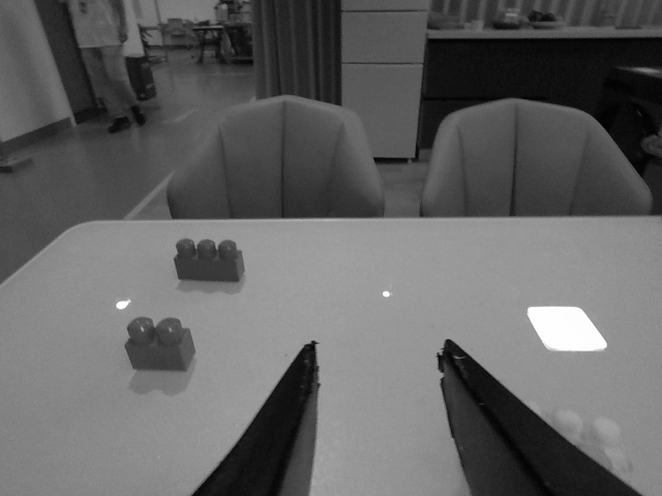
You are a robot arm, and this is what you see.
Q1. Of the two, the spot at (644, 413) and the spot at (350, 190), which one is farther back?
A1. the spot at (350, 190)

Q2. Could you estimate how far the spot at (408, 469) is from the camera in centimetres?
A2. 36.6 centimetres

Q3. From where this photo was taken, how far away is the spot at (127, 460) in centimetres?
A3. 37.9 centimetres

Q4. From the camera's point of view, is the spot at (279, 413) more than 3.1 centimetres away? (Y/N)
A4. Y

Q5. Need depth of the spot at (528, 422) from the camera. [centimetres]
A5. 7.1 centimetres

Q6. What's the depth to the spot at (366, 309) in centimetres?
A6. 56.4 centimetres

